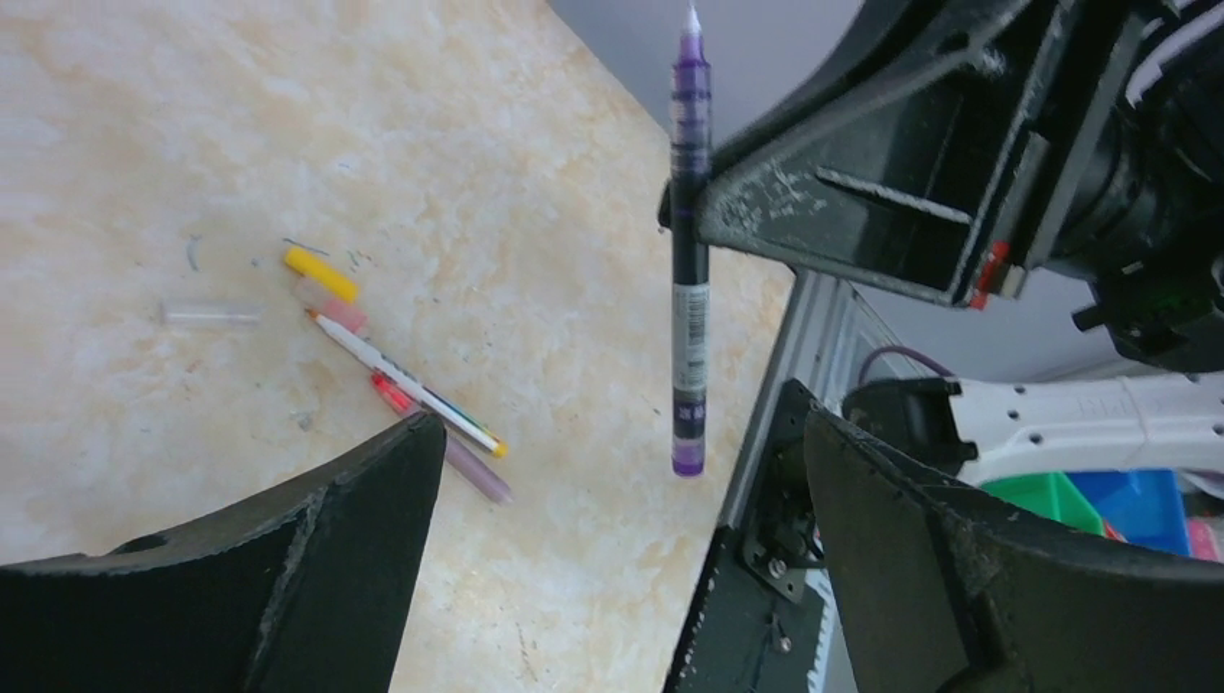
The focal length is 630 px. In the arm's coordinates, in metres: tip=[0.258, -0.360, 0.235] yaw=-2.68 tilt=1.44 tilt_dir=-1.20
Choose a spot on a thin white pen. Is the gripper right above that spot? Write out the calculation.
Thin white pen: at (358, 347)
Going straight down, the gripper lands at: (366, 576)
Error right in the image ~ -0.032 m
Error up in the image ~ 0.114 m
Image right, in the arm's axes = (cos(yaw), sin(yaw)) = (cos(-2.68), sin(-2.68)) = (-0.895, -0.445)
Image up, in the arm's axes = (-sin(yaw), cos(yaw)) = (0.445, -0.895)
Move = error right * image right + error up * image up = -0.032 * (-0.895, -0.445) + 0.114 * (0.445, -0.895) = (0.079, -0.088) m
Goal = tip + move = (0.258, -0.360) + (0.079, -0.088) = (0.337, -0.448) m
Distance to move = sqrt(0.079**2 + (-0.088)**2) = 0.118 m
Lined up (within 0.02 m)? 0.118 >= 0.02, so no
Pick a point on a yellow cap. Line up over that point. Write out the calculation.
Yellow cap: at (303, 260)
Going straight down, the gripper lands at: (366, 576)
Error right in the image ~ -0.071 m
Error up in the image ~ 0.153 m
Image right, in the arm's axes = (cos(yaw), sin(yaw)) = (cos(-2.68), sin(-2.68)) = (-0.895, -0.445)
Image up, in the arm's axes = (-sin(yaw), cos(yaw)) = (0.445, -0.895)
Move = error right * image right + error up * image up = -0.071 * (-0.895, -0.445) + 0.153 * (0.445, -0.895) = (0.132, -0.105) m
Goal = tip + move = (0.258, -0.360) + (0.132, -0.105) = (0.390, -0.465) m
Distance to move = sqrt(0.132**2 + (-0.105)**2) = 0.169 m
Lined up to begin with (within 0.02 m)? 0.169 >= 0.02, so no
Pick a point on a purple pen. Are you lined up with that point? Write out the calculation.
Purple pen: at (482, 477)
Going straight down, the gripper lands at: (366, 576)
Error right in the image ~ 0.051 m
Error up in the image ~ 0.060 m
Image right, in the arm's axes = (cos(yaw), sin(yaw)) = (cos(-2.68), sin(-2.68)) = (-0.895, -0.445)
Image up, in the arm's axes = (-sin(yaw), cos(yaw)) = (0.445, -0.895)
Move = error right * image right + error up * image up = 0.051 * (-0.895, -0.445) + 0.060 * (0.445, -0.895) = (-0.019, -0.076) m
Goal = tip + move = (0.258, -0.360) + (-0.019, -0.076) = (0.239, -0.436) m
Distance to move = sqrt((-0.019)**2 + (-0.076)**2) = 0.078 m
Lined up (within 0.02 m)? 0.078 >= 0.02, so no
